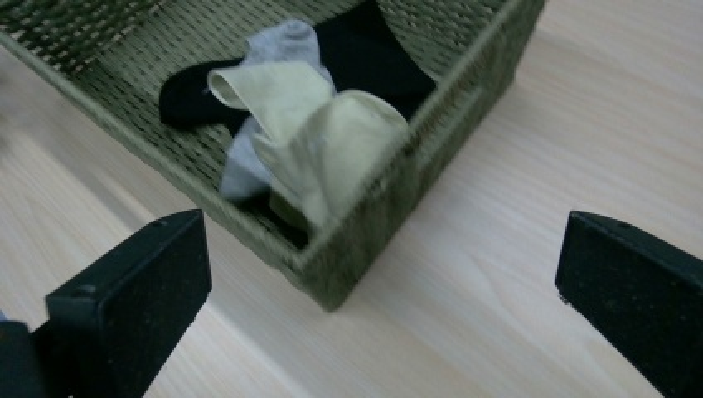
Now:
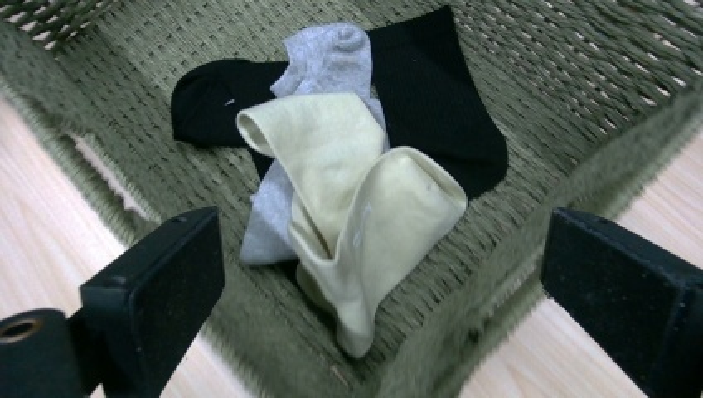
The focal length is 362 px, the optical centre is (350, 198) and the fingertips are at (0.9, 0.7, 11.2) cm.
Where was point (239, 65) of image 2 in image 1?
[213, 64]
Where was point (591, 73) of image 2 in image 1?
[482, 10]
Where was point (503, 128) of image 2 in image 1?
[432, 75]
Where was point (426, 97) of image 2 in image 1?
[365, 61]
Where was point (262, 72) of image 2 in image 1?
[231, 64]
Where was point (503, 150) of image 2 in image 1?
[432, 86]
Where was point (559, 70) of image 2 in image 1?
[461, 17]
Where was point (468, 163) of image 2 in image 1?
[404, 99]
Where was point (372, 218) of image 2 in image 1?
[328, 145]
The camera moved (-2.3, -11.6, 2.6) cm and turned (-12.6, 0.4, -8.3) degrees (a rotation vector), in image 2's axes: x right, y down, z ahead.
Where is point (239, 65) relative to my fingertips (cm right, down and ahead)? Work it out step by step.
Match in image 1: (213, 64)
Lens distortion: small
Without the rotation = (213, 64) rotated by (12.6, -0.4, 8.3) degrees = (223, -59)
Disparity in y = -59 - 65 = -124 px
Pixels from centre = -59 - 198 = -257 px
Depth = (focal length * move down - pixels from centre * move ahead) / disparity = (362 * (-11.6) - (-257) * 2.6) / (-124) = (-4199.2 - (-668.2)) / (-124) = -3531 / (-124) = 28.5 cm
Right of the camera = (x - centre x) * depth / focal length = (239 - 350) * 28.5 / 362 = -8.7 cm
Down from the camera = (y - centre y) * depth / focal length = (65 - 198) * 28.5 / 362 = -10.5 cm
Offset = (right, down, depth) - fingertips = (-8.7, -10.5, 28.5) - (0.9, 0.7, 11.2) = (-9.6, -11.2, 17.3) cm
Would closing now pinch that exact spot? no
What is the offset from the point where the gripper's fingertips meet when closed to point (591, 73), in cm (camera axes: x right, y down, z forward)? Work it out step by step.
Match in image 1: (482, 10)
Lens distortion: small
Without the rotation = (482, 10) rotated by (12.6, -0.4, 8.3) degrees = (535, -79)
Disparity in y = -79 - 73 = -152 px
Pixels from centre = -79 - 198 = -277 px
Depth = (focal length * move down - pixels from centre * move ahead) / disparity = (362 * (-11.6) - (-277) * 2.6) / (-152) = (-4199.2 - (-720.2)) / (-152) = -3479 / (-152) = 22.9 cm
Right of the camera: about 15.4 cm
Down from the camera: about -8.0 cm
Offset = (right, down, depth) - fingertips = (15.4, -8.0, 22.9) - (0.9, 0.7, 11.2) = (14.5, -8.7, 11.7) cm
Would closing now pinch that exact spot? no
